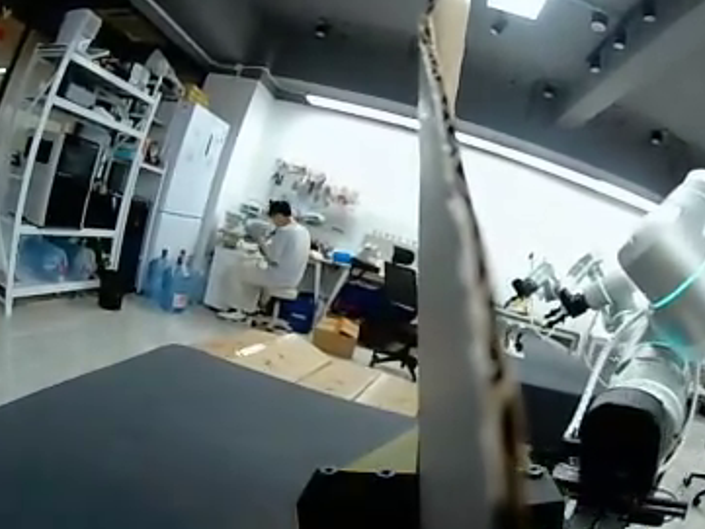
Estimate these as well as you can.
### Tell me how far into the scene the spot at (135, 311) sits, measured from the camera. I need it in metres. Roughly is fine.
3.2

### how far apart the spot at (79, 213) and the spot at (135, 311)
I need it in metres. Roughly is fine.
1.0

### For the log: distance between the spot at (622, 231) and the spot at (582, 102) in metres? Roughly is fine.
2.3

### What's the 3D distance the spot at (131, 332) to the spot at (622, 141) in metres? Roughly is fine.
5.4

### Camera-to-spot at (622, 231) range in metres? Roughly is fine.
4.7

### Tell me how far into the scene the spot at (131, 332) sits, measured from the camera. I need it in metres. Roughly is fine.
2.7

